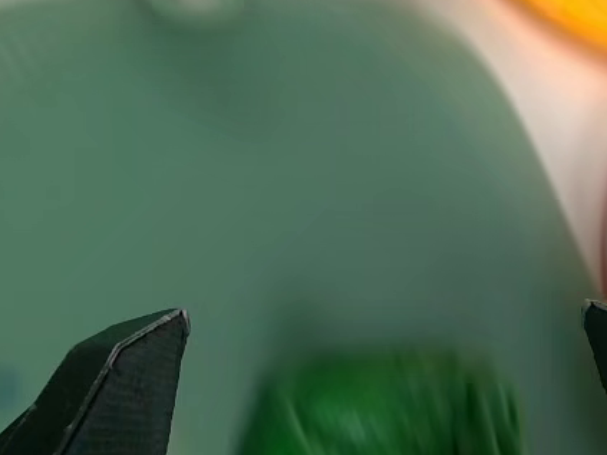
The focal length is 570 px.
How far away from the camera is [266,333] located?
0.14m

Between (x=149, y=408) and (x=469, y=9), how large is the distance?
193mm

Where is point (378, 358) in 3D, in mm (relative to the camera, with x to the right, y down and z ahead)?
(19, 33, 142)

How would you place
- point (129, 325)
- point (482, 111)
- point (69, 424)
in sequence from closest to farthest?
point (69, 424), point (129, 325), point (482, 111)

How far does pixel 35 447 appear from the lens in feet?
0.20

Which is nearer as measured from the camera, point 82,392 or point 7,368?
point 82,392

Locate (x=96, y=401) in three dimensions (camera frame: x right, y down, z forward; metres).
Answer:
(-0.025, 0.021, 0.067)

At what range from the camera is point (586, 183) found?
0.19m

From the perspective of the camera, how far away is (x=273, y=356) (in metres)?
0.14

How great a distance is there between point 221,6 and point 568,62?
130 millimetres

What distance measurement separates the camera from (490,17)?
21.7cm

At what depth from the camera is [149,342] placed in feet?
0.28

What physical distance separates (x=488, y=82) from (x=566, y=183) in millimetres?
45

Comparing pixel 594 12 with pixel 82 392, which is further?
pixel 594 12

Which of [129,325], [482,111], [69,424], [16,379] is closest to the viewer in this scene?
[69,424]

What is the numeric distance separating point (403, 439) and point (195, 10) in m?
0.15

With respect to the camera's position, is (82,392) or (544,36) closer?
(82,392)

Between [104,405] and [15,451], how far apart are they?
0.01 meters

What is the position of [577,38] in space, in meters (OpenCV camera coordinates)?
(0.107, -0.074, 0.221)

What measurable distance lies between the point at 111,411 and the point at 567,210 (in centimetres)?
16.1

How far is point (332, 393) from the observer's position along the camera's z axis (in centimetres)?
11.2

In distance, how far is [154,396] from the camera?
3.34 inches

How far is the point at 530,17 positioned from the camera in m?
0.22
